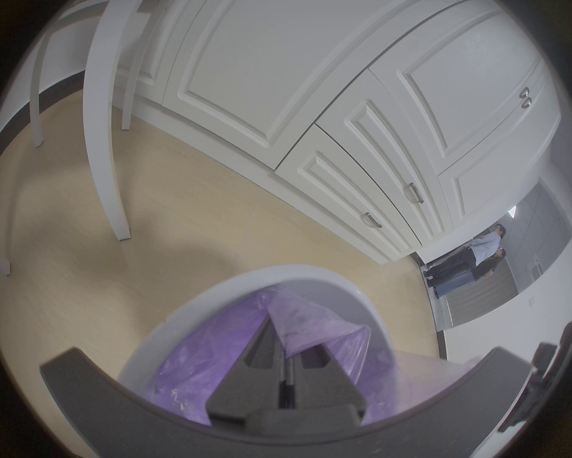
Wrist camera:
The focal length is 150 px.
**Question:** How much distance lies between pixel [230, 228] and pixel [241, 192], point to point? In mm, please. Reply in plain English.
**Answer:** The segment joining pixel [230, 228] and pixel [241, 192] has a length of 138 mm.

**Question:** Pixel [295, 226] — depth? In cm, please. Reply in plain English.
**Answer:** Pixel [295, 226] lies at roughly 51.8 cm from the camera.

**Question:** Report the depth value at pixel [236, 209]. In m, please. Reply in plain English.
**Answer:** Looking through the camera, pixel [236, 209] is about 0.405 m away.

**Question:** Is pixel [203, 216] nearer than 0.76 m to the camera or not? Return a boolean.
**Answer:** true

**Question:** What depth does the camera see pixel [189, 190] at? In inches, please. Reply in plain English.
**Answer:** The estimated depth of pixel [189, 190] from the camera is 13.5 in.

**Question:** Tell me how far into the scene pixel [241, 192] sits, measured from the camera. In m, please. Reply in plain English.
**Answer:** From the viewpoint of this photo, pixel [241, 192] is 0.449 m away.

